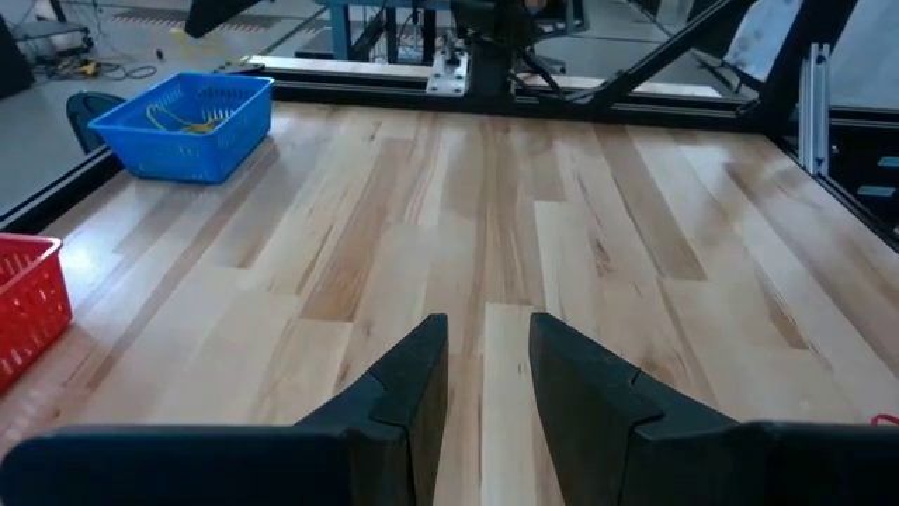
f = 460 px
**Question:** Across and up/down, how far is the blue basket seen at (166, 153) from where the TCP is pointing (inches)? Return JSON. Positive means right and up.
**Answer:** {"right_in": -10.6, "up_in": 0.1}

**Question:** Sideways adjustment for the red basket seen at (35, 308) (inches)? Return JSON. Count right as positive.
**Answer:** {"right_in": -10.0}

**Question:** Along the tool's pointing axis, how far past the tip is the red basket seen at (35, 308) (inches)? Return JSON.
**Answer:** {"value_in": 5.5}

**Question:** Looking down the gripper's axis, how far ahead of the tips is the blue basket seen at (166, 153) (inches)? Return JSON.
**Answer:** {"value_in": 12.5}

